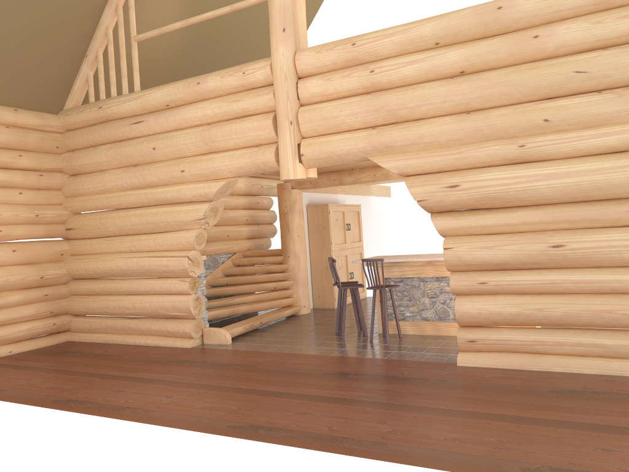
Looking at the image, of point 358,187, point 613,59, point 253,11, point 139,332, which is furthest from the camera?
point 358,187

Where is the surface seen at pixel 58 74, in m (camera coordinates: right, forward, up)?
(-4.74, 10.10, 2.99)

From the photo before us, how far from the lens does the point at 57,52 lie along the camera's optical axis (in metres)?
9.81

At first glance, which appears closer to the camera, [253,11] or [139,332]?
[139,332]

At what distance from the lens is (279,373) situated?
23.1 ft

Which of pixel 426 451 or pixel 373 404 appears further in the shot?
pixel 373 404

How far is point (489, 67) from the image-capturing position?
679 cm

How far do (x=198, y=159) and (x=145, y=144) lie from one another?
1.19m

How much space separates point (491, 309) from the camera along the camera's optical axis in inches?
264

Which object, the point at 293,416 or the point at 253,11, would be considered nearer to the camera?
the point at 293,416

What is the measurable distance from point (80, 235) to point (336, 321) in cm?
525

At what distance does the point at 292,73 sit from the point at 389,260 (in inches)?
132

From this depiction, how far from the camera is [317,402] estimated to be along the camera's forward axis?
5.79 m

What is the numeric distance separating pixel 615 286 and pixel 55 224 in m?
9.48

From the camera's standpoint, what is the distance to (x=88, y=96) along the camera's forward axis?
34.1 ft

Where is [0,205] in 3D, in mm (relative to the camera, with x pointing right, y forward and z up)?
(-5494, 9524, 532)

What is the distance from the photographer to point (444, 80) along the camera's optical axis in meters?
7.01

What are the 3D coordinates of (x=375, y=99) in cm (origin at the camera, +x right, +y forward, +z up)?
(82, 737, 185)

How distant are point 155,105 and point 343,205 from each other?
17.3 feet

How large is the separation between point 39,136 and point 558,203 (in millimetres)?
8944

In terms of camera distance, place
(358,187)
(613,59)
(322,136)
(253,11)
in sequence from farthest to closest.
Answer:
(358,187) > (253,11) > (322,136) > (613,59)

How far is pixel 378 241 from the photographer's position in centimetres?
1651

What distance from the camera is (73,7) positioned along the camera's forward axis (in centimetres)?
951
